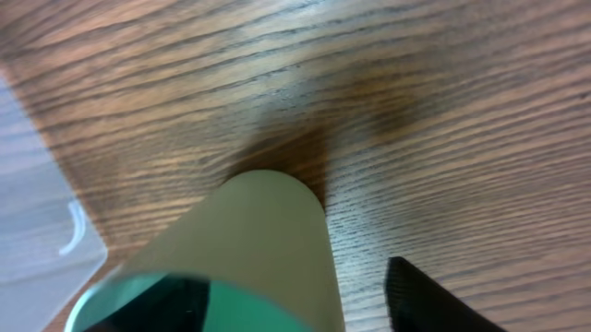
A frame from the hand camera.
### Would you say point (244,126) or point (182,314) is farther from the camera? Use a full sentence.
In terms of distance to the camera, between point (244,126) and point (182,314) the larger belongs to point (244,126).

### Would you say point (588,112) or point (91,216) is farther from the camera? Use a full sentence.
In terms of distance to the camera, between point (588,112) and point (91,216) the larger belongs to point (91,216).

### Would you say point (428,29) or point (188,305) is farther from the camera? Use a full sentence.
In terms of distance to the camera, between point (428,29) and point (188,305) the larger belongs to point (428,29).

### How far away does point (161,41) sit from the point where this was shot? [millimetres] Use a full sentence.
Point (161,41) sits 127 millimeters from the camera.

### Could you tell me how far apart point (188,305) and point (588,112) really are? [millimetres] Use a full sentence.
Going straight from point (188,305) to point (588,112) covers 160 millimeters.

